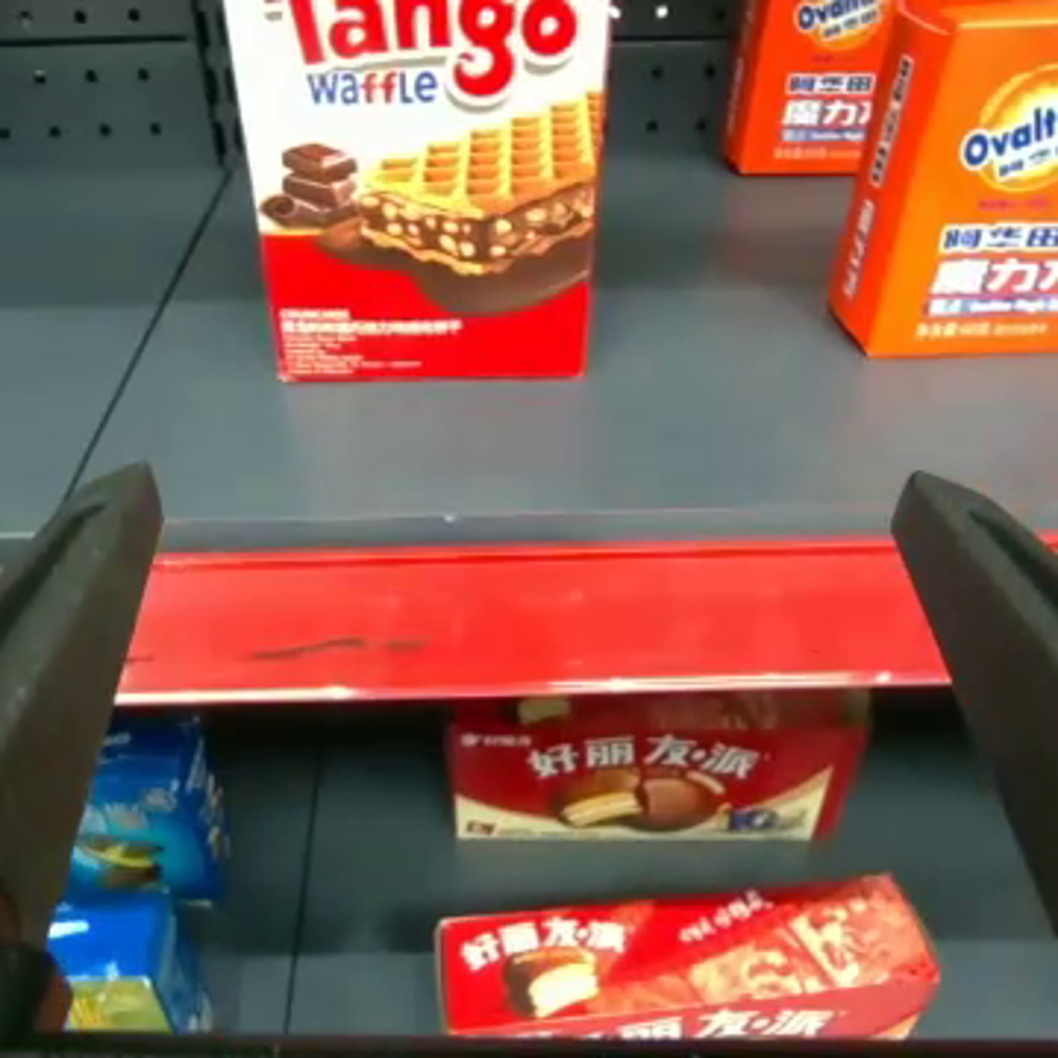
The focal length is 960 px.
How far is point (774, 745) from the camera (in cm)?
58.8
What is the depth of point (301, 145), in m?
0.26
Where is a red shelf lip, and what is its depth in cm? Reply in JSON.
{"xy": [524, 618], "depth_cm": 24.9}
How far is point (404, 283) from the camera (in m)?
0.28
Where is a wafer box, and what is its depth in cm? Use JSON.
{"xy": [421, 101], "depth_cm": 25.2}
